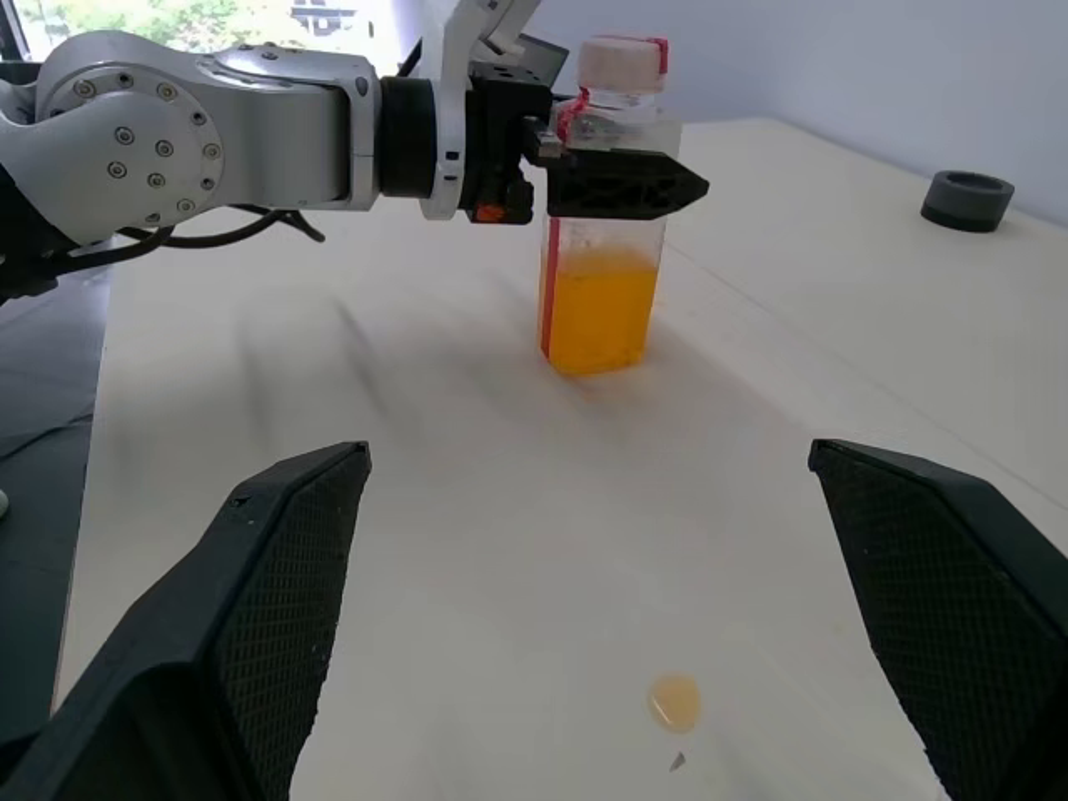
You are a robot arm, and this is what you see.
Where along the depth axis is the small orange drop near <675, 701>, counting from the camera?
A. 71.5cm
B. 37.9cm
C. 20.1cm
C
